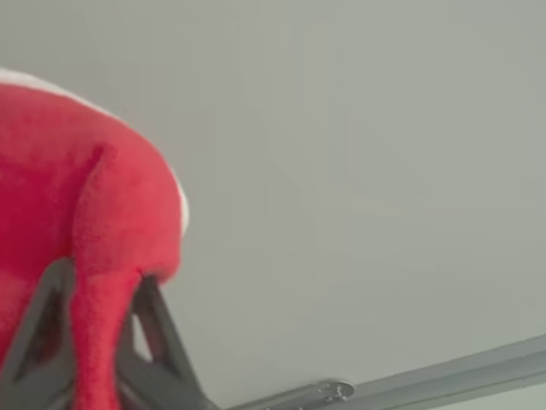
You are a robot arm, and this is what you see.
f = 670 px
Q: How far is the point at (266, 30) to the point at (514, 304) (centimeters)? A rough figure will do. Digits only.
A: 36
Q: Range to the point at (471, 248) (centimeters)? A rough figure will do. Digits only.
A: 64
Q: Tell me the distance from the viewpoint to the point at (533, 377). [centimeters] A rough figure will do. Digits only.
A: 76
Q: Please report the distance between the lens and the point at (317, 100). [centimeters] A rough figure will do. Digits only.
A: 53
Q: The point at (266, 30) or the point at (403, 211): which one is farther away from the camera?
A: point at (403, 211)
Q: What depth does the camera see the point at (514, 304) at (centimeters)? A rough figure will do. Digits only.
A: 69
Q: What's the distance from my viewpoint to the point at (328, 308) (centimeters)? A rough figure will do. Digits only.
A: 70
